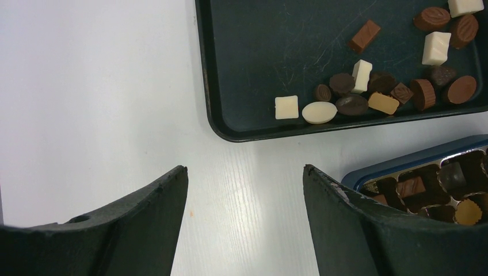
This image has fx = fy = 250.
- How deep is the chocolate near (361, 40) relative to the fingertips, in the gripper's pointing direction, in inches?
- 7.8 inches
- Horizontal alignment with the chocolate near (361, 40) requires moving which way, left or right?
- right
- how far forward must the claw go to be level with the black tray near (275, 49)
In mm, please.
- 214 millimetres
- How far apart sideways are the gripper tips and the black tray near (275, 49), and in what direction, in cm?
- 3.9 centimetres right
